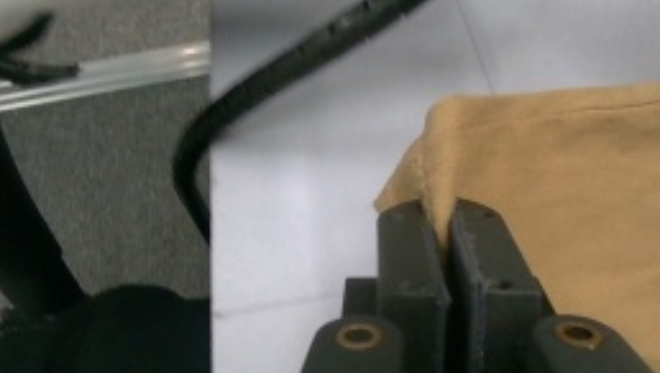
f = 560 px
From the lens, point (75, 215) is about 100.1cm away.
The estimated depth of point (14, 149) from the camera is 110.0cm.
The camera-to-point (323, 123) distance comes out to 20.9cm.
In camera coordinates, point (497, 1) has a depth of 23.4cm.
